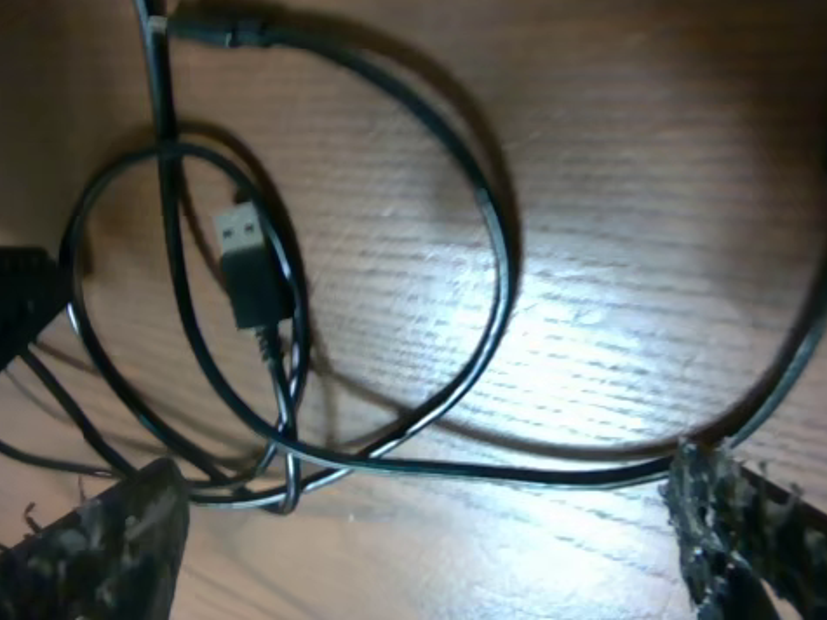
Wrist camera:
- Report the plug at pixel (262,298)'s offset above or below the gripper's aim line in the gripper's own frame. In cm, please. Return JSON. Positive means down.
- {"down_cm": -0.7}
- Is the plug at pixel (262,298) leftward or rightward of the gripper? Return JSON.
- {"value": "left"}
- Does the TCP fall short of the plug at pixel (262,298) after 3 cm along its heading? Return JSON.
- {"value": true}
